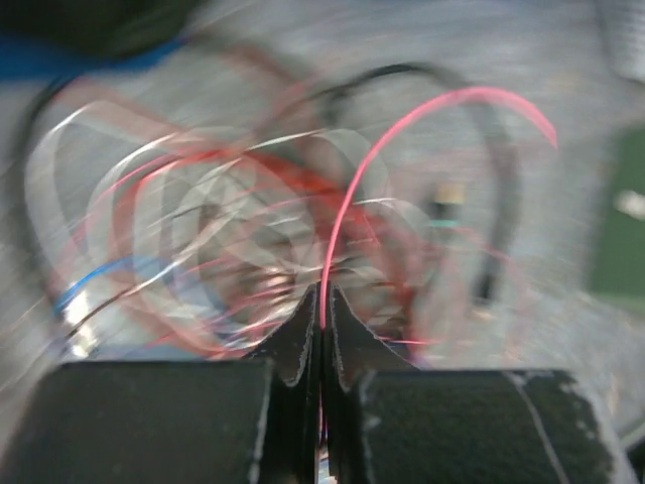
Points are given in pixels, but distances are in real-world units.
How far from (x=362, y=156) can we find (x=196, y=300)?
160 mm

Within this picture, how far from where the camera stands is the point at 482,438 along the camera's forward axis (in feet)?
0.10

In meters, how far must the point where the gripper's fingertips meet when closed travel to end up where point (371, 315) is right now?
0.16

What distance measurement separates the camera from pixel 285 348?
0.09m

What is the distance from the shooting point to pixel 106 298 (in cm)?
23.5

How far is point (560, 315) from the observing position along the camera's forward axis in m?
0.39

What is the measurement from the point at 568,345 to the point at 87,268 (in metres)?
0.42

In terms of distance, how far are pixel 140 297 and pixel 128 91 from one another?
0.13 meters

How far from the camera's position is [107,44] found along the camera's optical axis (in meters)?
0.16

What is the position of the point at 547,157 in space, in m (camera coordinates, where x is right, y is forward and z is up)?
(0.214, 0.382, 0.084)

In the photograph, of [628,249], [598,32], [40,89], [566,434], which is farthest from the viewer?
[598,32]

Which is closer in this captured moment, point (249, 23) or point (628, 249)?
point (249, 23)

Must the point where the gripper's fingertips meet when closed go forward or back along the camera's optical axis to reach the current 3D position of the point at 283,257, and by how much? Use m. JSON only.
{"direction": "forward", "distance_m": 0.125}

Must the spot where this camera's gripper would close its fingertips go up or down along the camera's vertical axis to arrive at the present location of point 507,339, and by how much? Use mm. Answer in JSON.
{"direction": "down", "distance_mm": 69}

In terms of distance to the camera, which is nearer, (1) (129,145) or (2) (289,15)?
(1) (129,145)

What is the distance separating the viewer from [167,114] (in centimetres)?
25.0

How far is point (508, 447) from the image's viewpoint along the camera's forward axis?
3.0 cm

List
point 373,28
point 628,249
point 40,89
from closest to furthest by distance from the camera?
point 40,89 < point 373,28 < point 628,249

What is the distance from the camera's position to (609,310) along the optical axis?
414 mm

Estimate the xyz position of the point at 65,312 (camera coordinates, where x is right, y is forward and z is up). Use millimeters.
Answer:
(-153, 227, -40)

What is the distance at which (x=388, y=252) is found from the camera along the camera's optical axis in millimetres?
308

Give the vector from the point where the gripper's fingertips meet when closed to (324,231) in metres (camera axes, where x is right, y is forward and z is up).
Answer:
(-0.001, 0.139, 0.027)

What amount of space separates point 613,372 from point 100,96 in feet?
1.73

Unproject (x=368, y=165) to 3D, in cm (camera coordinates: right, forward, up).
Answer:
(3.1, 30.4, 6.0)

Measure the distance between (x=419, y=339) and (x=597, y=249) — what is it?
0.24 meters

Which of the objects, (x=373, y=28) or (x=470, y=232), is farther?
(x=470, y=232)

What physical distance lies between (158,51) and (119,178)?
7.8cm
